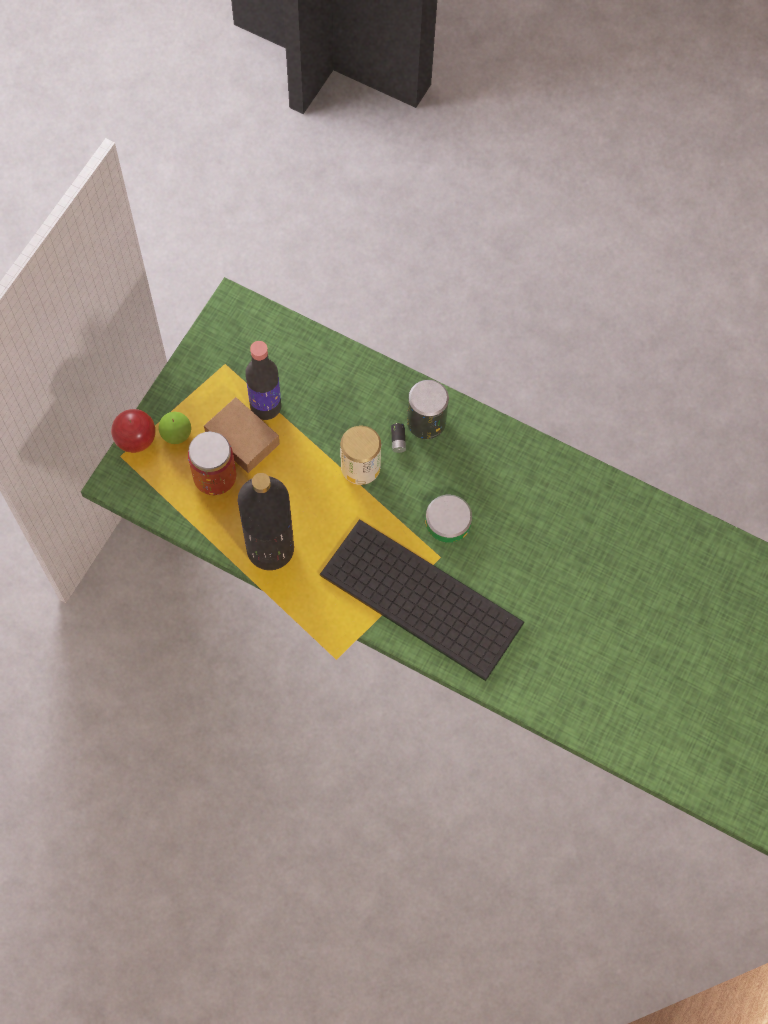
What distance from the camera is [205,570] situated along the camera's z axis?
3.811 m

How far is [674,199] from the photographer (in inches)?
166.99

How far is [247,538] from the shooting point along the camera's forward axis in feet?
8.937

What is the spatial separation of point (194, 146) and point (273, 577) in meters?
1.867

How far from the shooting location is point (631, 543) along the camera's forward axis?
2865mm

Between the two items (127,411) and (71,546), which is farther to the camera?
(71,546)

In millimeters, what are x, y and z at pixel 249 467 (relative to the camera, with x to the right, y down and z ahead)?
(-251, -83, 2887)

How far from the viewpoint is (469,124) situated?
432.2 cm

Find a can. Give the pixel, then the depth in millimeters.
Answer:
[427, 409], 2839 millimeters

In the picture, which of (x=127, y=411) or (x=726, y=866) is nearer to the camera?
(x=127, y=411)

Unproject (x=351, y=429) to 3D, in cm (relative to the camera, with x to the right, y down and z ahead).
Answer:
(-5.9, -15.0, 282.0)

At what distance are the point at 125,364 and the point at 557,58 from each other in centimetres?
175.9

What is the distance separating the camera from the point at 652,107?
4355mm

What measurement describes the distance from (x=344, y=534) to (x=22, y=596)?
1.233 meters

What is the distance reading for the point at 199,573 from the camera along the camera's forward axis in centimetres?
380.8

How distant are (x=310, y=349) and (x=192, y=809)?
120.0 centimetres

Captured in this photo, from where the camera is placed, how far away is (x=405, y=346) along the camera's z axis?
4055mm
